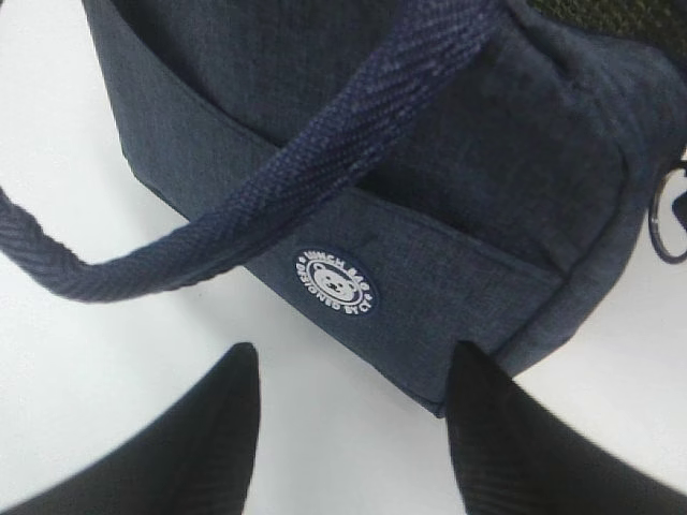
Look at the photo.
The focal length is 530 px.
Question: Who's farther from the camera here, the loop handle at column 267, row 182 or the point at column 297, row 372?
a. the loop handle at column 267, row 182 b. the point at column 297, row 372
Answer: b

